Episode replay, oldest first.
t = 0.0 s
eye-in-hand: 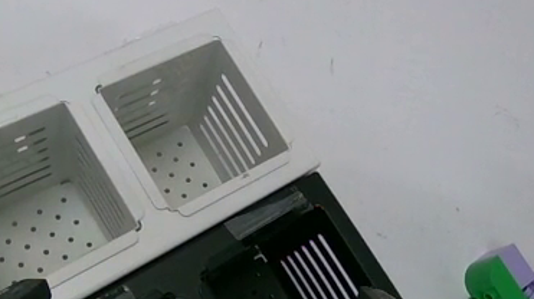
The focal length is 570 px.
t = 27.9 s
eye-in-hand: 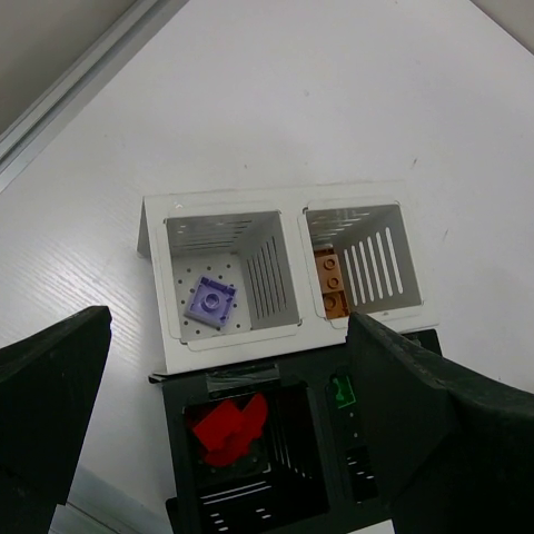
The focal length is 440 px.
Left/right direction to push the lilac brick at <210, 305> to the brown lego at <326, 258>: right.
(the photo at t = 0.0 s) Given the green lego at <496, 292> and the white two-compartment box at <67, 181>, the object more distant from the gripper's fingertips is the green lego.
